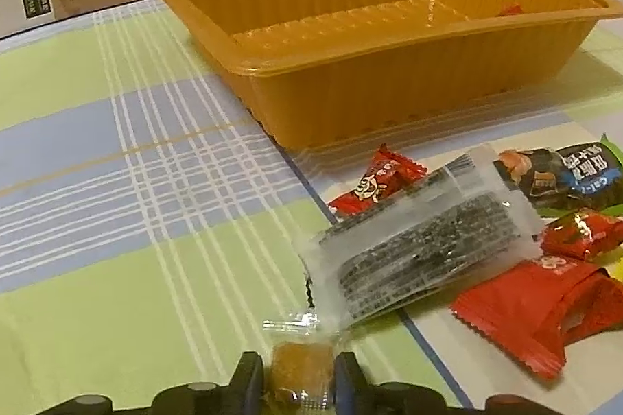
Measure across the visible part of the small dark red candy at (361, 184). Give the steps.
True size ≈ 4.0 cm
Endpoints: (330, 202), (407, 158)
Size in the image = √((407 − 330)² + (202 − 158)²) = 89 px
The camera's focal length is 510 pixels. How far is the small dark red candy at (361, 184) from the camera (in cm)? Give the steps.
Distance from the camera = focal length × true size ÷ size in the image = 510 × 4.0 ÷ 89 = 22.9 cm
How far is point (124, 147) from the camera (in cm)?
26.9
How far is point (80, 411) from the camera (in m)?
0.087
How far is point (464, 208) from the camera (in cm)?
17.6
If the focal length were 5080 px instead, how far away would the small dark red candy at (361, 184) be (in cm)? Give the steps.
Distance from the camera = focal length × true size ÷ size in the image = 5080 × 4.0 ÷ 89 = 228.3 cm
